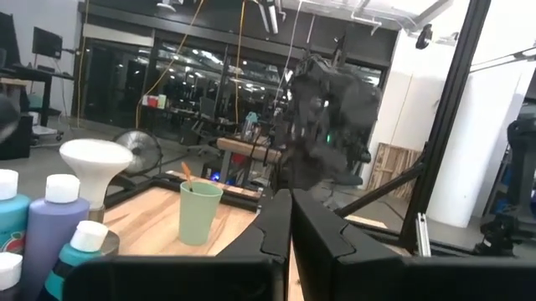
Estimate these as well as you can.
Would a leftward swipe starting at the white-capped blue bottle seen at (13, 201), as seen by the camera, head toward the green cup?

no

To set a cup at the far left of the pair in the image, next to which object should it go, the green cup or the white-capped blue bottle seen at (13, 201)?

the white-capped blue bottle

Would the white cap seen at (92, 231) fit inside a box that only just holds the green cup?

yes

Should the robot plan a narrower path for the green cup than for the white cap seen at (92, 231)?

no

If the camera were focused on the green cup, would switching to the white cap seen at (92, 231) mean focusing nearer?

yes

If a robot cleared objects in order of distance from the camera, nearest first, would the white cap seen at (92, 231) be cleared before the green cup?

yes

